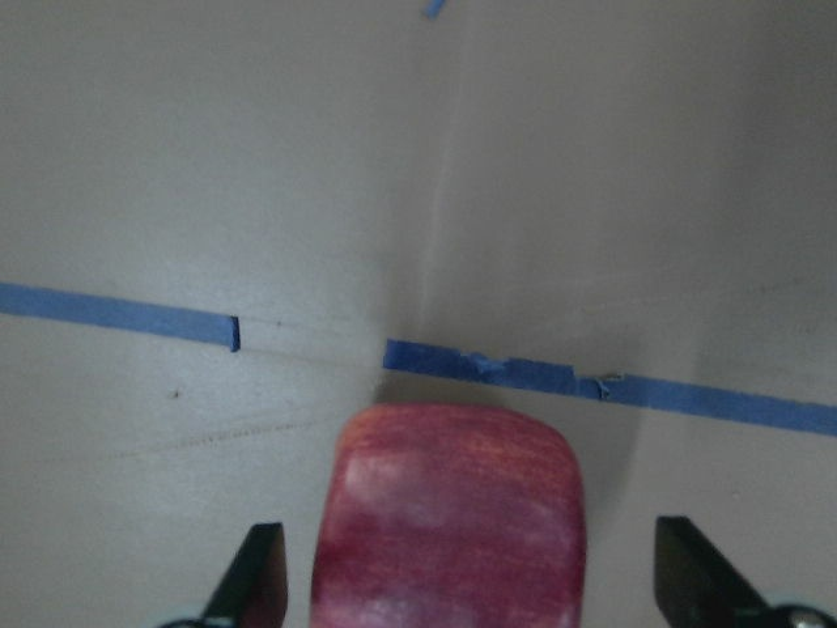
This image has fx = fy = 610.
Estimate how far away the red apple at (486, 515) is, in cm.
14.2
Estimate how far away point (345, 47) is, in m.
0.17
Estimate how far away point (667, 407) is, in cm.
19.2
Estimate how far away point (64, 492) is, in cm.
20.8
